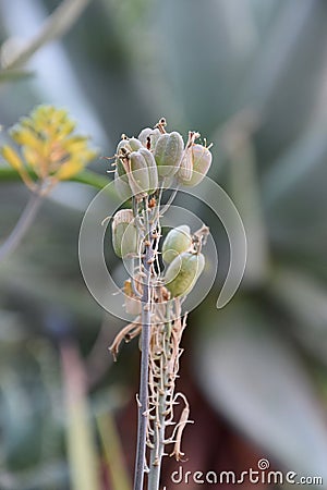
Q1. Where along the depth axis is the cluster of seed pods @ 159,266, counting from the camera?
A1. Approximately 49.5 cm.

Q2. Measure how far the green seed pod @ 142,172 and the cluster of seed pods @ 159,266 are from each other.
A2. They're about 5.8 cm apart.

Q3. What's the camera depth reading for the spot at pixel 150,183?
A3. The camera is 46.1 cm from the spot at pixel 150,183.

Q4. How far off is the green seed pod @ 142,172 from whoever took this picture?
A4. 45.6 cm, roughly.

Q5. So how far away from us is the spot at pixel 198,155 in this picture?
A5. 48.1 cm.

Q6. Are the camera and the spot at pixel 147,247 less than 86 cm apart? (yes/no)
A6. yes

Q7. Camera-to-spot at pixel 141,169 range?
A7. I'd estimate 45.5 cm.

